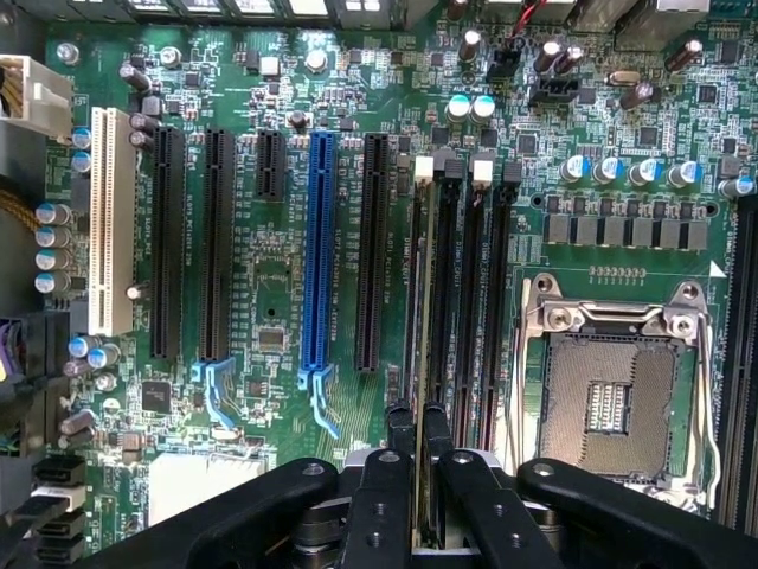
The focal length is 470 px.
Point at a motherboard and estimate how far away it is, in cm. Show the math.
Position in the image: (469, 210)
Opposite edges: (39, 289), (735, 250)
Size in the image = √((735 - 39)² + (289 - 250)²) = 697 px
Actual size ≈ 27.3 cm
Distance = focal length × actual size / size in the image = 470 × 27.3 / 697 = 18.4 cm
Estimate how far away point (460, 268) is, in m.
0.18
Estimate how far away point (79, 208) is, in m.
0.19
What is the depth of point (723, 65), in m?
0.17
